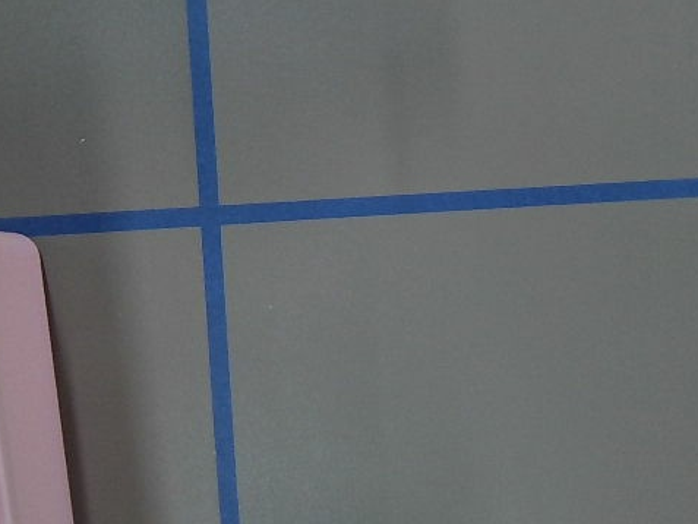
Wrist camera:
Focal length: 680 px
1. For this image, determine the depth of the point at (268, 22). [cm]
33.8 centimeters
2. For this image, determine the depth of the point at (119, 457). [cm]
34.7 centimeters
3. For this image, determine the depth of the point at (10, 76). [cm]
32.4 centimeters
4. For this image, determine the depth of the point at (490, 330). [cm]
36.8 centimeters
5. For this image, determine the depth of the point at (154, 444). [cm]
34.9 centimeters
